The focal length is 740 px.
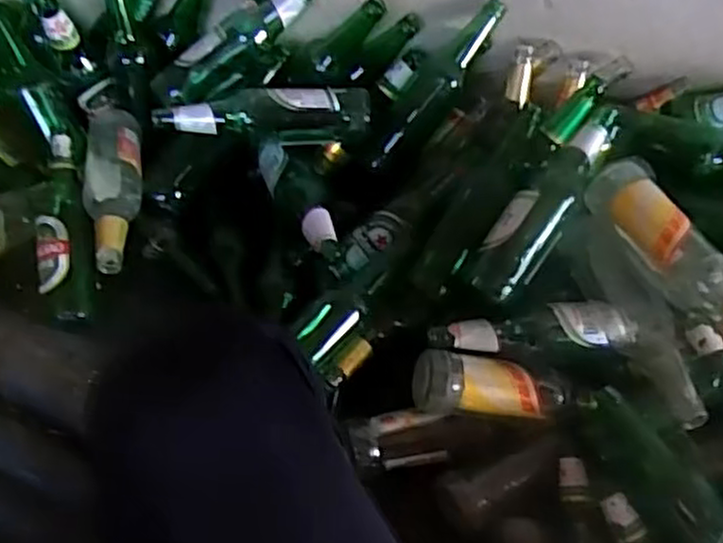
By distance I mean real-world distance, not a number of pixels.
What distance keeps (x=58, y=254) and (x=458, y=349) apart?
48.8 centimetres

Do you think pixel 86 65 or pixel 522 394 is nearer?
pixel 522 394

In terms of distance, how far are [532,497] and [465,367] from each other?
0.16 meters

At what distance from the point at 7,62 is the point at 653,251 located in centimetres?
83.5

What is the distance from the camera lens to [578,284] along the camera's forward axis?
2.690 feet

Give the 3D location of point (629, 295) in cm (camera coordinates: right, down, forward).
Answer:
(28.1, 2.5, 77.7)

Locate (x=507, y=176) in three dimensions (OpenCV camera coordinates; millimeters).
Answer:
(170, -110, 862)

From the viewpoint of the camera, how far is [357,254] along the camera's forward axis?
89.6 cm

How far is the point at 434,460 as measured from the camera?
837mm

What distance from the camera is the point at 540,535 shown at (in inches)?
30.80

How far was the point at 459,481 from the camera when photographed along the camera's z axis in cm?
81.5

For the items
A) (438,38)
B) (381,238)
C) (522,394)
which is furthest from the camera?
(438,38)

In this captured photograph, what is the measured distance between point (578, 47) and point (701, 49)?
0.487 feet

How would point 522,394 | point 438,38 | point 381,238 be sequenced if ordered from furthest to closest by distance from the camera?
1. point 438,38
2. point 381,238
3. point 522,394

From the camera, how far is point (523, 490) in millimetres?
800

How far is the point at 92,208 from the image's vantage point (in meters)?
0.92

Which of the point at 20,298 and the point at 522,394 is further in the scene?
the point at 20,298

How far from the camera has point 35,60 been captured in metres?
1.00

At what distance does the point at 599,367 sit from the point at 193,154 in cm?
58.8

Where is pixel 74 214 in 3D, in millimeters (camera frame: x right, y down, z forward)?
(-354, -70, 923)

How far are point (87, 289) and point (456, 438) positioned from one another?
0.48 metres

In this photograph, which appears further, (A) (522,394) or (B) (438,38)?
(B) (438,38)

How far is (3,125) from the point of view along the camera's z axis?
0.98 metres
